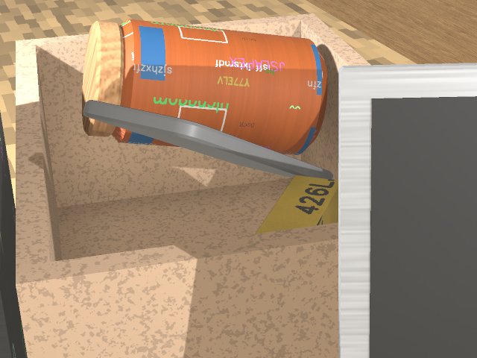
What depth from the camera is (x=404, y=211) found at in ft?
0.889

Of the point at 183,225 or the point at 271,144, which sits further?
the point at 183,225

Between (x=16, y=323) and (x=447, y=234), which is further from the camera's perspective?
(x=16, y=323)

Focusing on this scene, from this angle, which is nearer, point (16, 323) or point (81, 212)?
point (16, 323)

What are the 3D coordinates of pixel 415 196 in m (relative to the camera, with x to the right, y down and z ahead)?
(0.053, 0.005, 0.270)

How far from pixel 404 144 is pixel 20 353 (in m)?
0.204

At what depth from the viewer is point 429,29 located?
3.492 m

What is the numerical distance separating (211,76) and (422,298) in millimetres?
262

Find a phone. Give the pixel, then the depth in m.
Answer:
[201, 139], 0.402 m

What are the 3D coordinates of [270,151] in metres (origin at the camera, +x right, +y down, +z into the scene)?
(0.016, -0.014, 0.452)

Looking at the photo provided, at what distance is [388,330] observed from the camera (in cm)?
28.0

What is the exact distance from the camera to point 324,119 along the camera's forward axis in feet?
1.903

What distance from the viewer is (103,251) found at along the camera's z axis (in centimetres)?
56.8

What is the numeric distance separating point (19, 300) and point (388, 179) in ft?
0.459

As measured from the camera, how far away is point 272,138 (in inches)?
21.07

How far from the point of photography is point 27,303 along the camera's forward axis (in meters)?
0.322

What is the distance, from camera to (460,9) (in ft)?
12.248

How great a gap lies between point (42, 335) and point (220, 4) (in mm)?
820
